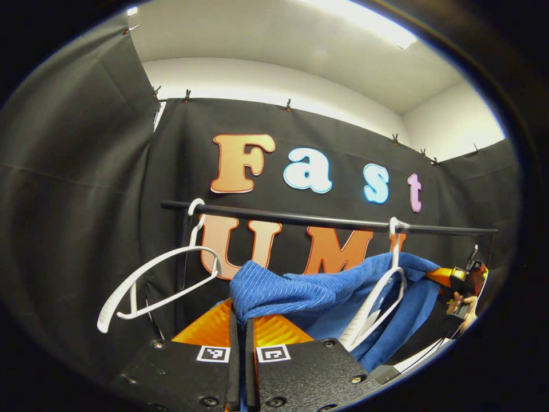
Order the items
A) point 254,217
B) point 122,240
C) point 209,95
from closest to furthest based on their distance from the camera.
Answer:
point 254,217
point 122,240
point 209,95

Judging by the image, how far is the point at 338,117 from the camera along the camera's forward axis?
0.928 m

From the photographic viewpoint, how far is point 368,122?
1.600m

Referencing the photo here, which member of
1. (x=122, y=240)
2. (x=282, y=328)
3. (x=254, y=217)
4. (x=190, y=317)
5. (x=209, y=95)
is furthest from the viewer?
(x=209, y=95)

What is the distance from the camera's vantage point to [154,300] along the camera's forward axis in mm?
558

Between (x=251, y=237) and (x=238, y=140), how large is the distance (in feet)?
1.628

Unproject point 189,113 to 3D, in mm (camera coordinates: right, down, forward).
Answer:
(-433, -570, 783)

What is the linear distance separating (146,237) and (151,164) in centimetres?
38.2

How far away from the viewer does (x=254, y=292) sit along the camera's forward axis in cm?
11.1

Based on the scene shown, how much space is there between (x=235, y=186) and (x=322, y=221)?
54.2cm

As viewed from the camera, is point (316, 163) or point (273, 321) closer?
point (273, 321)

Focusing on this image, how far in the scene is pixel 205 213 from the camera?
0.280m

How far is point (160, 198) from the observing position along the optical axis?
0.667m

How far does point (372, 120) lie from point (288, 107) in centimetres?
136.4

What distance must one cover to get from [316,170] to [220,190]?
445 mm

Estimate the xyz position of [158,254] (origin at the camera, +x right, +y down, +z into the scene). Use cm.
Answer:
(-47.6, 23.4, 62.8)

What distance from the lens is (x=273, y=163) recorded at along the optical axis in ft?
2.609

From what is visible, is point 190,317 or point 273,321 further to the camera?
point 190,317

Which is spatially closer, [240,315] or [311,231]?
[240,315]

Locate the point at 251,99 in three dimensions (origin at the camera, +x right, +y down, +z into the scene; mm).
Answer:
(-100, -689, 872)

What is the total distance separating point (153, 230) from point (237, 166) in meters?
0.477

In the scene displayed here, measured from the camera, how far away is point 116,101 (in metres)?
0.376

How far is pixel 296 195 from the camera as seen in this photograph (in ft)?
2.565
